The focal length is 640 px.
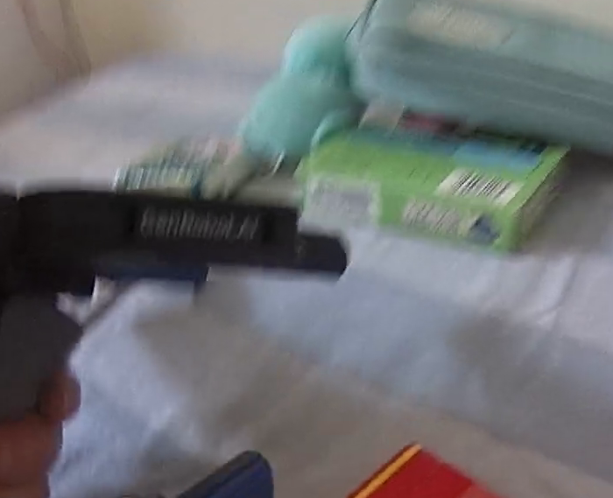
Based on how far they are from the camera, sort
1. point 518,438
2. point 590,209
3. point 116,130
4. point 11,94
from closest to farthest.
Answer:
point 518,438, point 590,209, point 116,130, point 11,94

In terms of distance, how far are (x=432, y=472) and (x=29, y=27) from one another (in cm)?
80.2

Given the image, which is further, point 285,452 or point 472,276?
point 472,276

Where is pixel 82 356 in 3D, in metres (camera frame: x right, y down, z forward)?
(-0.106, 0.047, 0.289)

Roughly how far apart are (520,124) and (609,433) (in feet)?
0.625

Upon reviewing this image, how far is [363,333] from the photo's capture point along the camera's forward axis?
26.5cm

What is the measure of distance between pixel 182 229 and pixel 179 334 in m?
0.108

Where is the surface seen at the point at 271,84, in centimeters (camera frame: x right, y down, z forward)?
(-2.5, -10.6, 41.3)

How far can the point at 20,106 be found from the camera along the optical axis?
79.6 cm

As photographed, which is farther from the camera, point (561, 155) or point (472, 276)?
point (561, 155)

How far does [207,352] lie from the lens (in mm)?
274

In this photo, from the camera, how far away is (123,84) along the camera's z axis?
65.0 cm

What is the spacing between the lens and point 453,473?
0.557ft

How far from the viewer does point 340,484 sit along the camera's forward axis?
0.205 meters

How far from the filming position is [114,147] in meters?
0.503

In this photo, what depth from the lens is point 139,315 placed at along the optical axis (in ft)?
1.005

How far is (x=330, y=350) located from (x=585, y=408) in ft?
0.337

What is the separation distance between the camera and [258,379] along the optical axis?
0.254 m

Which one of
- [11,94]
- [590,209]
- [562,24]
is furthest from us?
[11,94]

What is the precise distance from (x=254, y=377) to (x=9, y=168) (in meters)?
0.375

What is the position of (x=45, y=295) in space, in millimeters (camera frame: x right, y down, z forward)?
(-82, 13, 192)

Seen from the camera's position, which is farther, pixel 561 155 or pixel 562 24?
pixel 562 24

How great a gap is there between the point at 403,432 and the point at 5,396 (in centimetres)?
13.4
